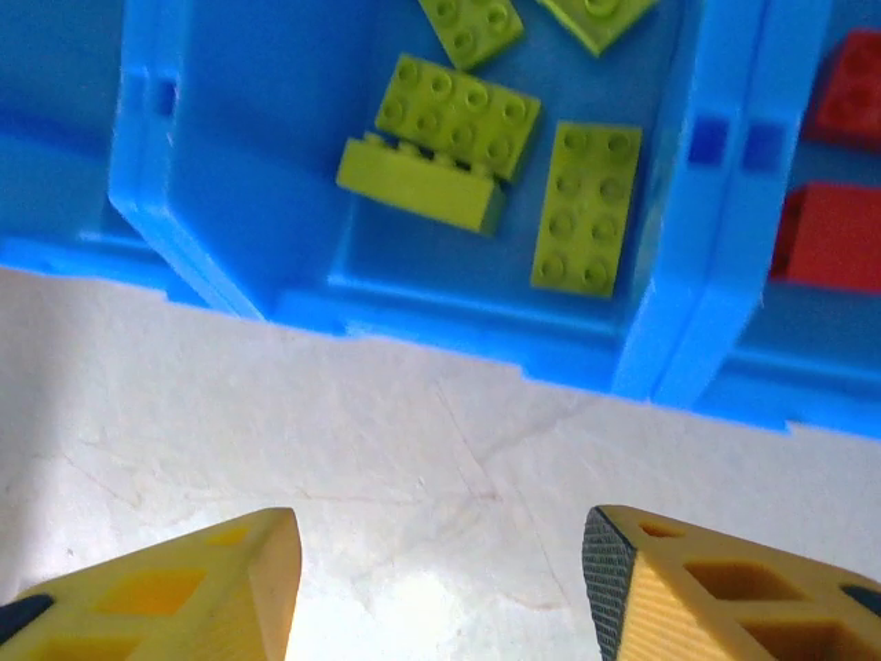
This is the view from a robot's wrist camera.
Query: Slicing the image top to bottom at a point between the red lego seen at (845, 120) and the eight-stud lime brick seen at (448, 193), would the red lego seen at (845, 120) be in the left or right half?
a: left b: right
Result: b
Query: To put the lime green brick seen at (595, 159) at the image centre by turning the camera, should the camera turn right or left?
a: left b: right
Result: b
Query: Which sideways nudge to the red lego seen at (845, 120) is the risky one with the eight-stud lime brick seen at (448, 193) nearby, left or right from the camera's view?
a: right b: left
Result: b
